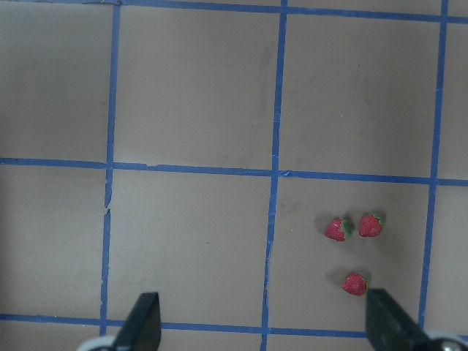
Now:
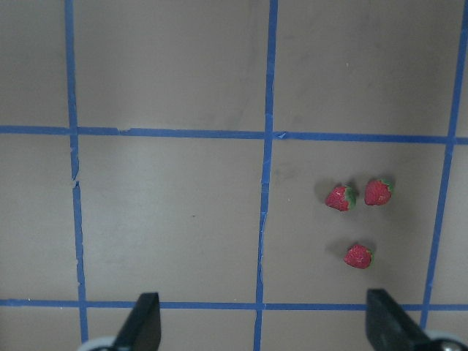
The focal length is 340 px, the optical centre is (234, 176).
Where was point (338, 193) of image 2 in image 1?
[335, 225]
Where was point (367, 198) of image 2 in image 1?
[361, 230]
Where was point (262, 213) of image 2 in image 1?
[269, 242]
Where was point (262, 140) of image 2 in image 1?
[270, 177]
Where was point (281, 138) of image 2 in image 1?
[286, 176]
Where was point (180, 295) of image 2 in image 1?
[193, 317]
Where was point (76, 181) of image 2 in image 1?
[108, 209]
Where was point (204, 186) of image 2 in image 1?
[218, 216]
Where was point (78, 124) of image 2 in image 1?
[114, 160]
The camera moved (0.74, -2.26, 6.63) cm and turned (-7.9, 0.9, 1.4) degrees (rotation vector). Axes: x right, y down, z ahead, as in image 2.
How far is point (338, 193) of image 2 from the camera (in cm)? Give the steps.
In image 1: (335, 225)
Lens distortion: small
Without the rotation = (335, 225) rotated by (7.9, -0.9, -1.4) degrees = (329, 175)
Parallax in y = 175 − 193 = -18 px
Pixels from centre = 175 − 176 = -1 px
Depth = (focal length × move down − pixels from centre × move ahead) ÷ parallax = (340 × (-2.26) − (-1) × 6.63) ÷ (-18) = (-768.4 − (-6.63)) ÷ (-18) = -761.77 ÷ (-18) = 42.3 cm
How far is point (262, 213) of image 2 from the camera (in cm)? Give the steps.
In image 1: (269, 242)
Lens distortion: small
Without the rotation = (269, 242) rotated by (7.9, -0.9, -1.4) degrees = (264, 193)
Parallax in y = 193 − 213 = -20 px
Pixels from centre = 193 − 176 = 17 px
Depth = (focal length × move down − pixels from centre × move ahead) ÷ parallax = (340 × (-2.26) − 17 × 6.63) ÷ (-20) = (-768.4 − 112.71) ÷ (-20) = -881.11 ÷ (-20) = 44.1 cm
